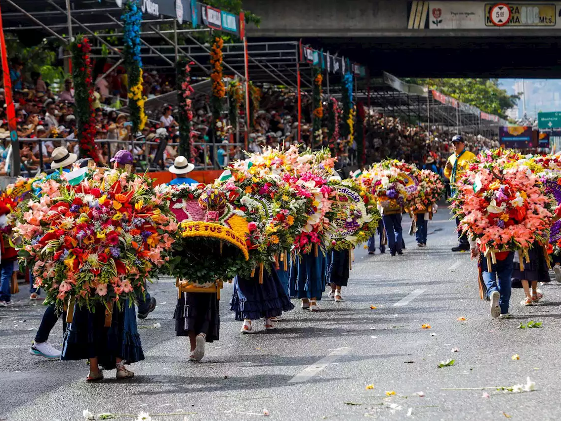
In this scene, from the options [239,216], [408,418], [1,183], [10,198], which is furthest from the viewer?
[1,183]

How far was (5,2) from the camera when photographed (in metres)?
23.9

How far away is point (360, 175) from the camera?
77.4 ft

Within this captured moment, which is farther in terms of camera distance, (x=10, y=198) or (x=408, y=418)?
(x=10, y=198)

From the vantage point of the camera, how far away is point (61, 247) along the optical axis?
8529 millimetres

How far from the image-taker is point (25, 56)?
2635cm

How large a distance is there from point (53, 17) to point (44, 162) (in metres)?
6.20

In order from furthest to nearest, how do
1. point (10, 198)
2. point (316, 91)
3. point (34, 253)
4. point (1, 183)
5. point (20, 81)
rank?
1. point (316, 91)
2. point (20, 81)
3. point (1, 183)
4. point (10, 198)
5. point (34, 253)

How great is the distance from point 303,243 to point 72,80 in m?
9.30

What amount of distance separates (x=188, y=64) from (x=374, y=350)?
1724 cm

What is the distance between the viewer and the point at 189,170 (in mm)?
13928

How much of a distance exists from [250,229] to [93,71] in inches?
853

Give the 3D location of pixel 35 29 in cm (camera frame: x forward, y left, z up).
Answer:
(3049, 736, 544)

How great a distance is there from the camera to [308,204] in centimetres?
1263

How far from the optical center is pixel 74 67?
20308mm

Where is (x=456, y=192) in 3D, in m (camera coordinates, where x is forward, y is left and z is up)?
(13.06, -2.26, 0.23)

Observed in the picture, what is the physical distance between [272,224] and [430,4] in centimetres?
2867

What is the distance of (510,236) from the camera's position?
11.9 m

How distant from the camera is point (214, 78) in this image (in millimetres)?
27670

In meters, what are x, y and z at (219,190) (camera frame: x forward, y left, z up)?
(10.48, 0.64, 0.20)

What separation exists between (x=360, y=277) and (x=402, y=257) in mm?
3686

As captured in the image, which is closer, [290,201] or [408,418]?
[408,418]

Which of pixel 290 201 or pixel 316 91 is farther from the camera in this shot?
pixel 316 91
